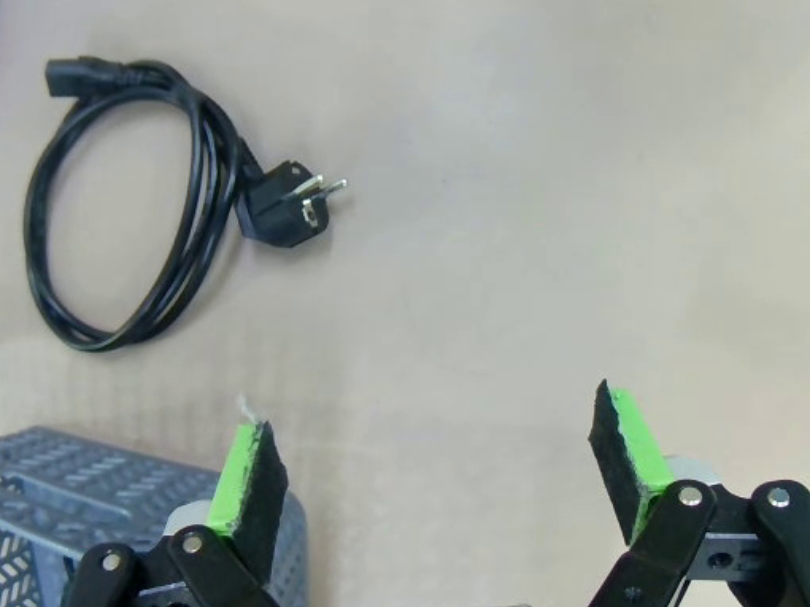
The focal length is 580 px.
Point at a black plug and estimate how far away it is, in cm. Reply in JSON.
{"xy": [280, 205], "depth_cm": 25.3}
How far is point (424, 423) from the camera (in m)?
0.28
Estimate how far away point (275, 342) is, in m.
0.28
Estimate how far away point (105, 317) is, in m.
0.29
